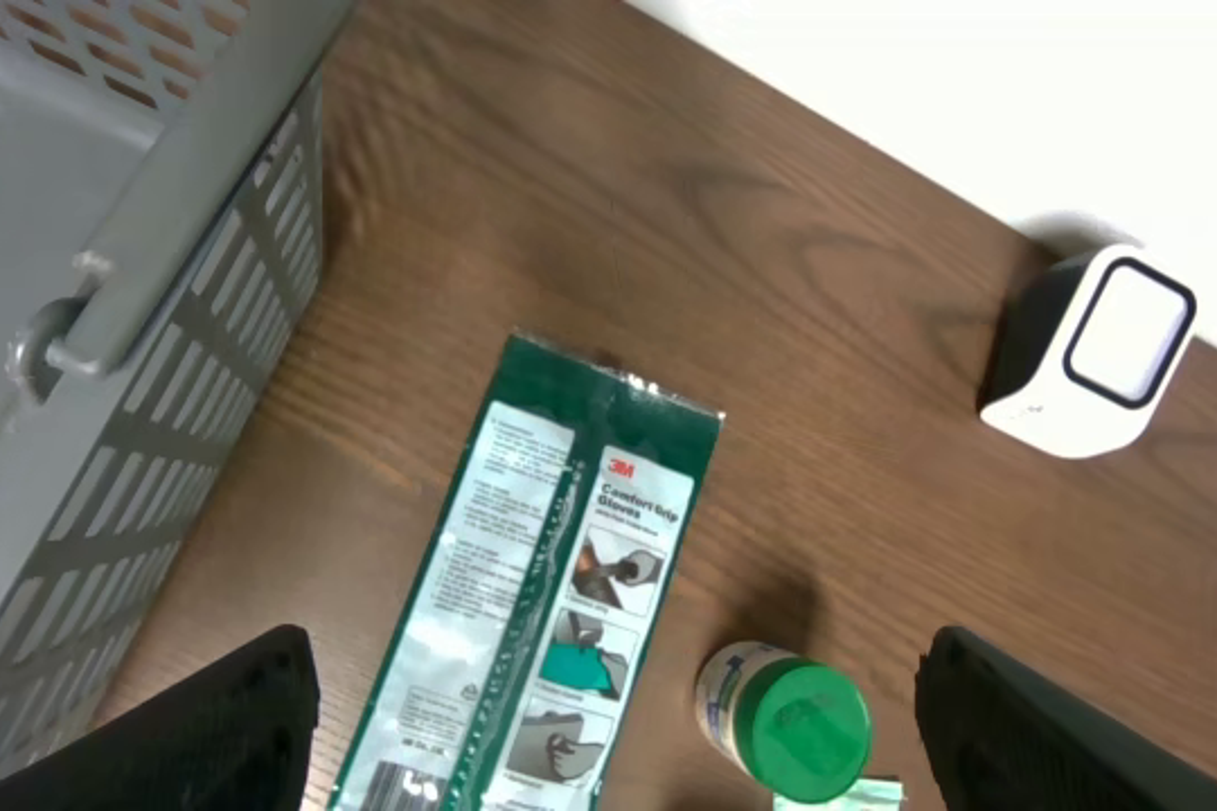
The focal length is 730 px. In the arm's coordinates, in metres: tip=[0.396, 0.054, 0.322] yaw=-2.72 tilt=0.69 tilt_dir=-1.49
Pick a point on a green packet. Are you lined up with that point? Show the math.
Green packet: at (492, 717)
Where the gripper would land, going straight down: (453, 574)
Gap right in the image: about 0.023 m
Gap up in the image: about -0.074 m
Image right, in the arm's axes = (cos(yaw), sin(yaw)) = (cos(-2.72), sin(-2.72)) = (-0.912, -0.409)
Image up, in the arm's axes = (-sin(yaw), cos(yaw)) = (0.409, -0.912)
Move = gap right * image right + gap up * image up = 0.023 * (-0.912, -0.409) + (-0.074) * (0.409, -0.912) = (-0.051, 0.058) m
Target = tip + move = (0.396, 0.054) + (-0.051, 0.058) = (0.345, 0.112) m
Distance to move = sqrt((-0.051)^2 + 0.058^2) = 0.077 m
Lined up (within 0.02 m)? 0.077 >= 0.02, so no
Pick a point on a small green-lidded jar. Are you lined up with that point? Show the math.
Small green-lidded jar: at (783, 717)
Where the gripper would land, going straight down: (453, 574)
Gap right in the image: about 0.157 m
Gap up in the image: about -0.066 m
Image right, in the arm's axes = (cos(yaw), sin(yaw)) = (cos(-2.72), sin(-2.72)) = (-0.912, -0.409)
Image up, in the arm's axes = (-sin(yaw), cos(yaw)) = (0.409, -0.912)
Move = gap right * image right + gap up * image up = 0.157 * (-0.912, -0.409) + (-0.066) * (0.409, -0.912) = (-0.170, -0.004) m
Target = tip + move = (0.396, 0.054) + (-0.170, -0.004) = (0.226, 0.050) m
Distance to move = sqrt((-0.170)^2 + (-0.004)^2) = 0.170 m
Lined up (within 0.02 m)? 0.170 >= 0.02, so no
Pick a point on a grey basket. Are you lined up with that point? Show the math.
Grey basket: at (152, 93)
Where the gripper would land, going straight down: (453, 574)
Gap right in the image: about -0.162 m
Gap up in the image: about 0.234 m
Image right, in the arm's axes = (cos(yaw), sin(yaw)) = (cos(-2.72), sin(-2.72)) = (-0.912, -0.409)
Image up, in the arm's axes = (-sin(yaw), cos(yaw)) = (0.409, -0.912)
Move = gap right * image right + gap up * image up = -0.162 * (-0.912, -0.409) + 0.234 * (0.409, -0.912) = (0.243, -0.147) m
Target = tip + move = (0.396, 0.054) + (0.243, -0.147) = (0.639, -0.093) m
Distance to move = sqrt(0.243^2 + (-0.147)^2) = 0.284 m
Lined up (within 0.02 m)? 0.284 >= 0.02, so no
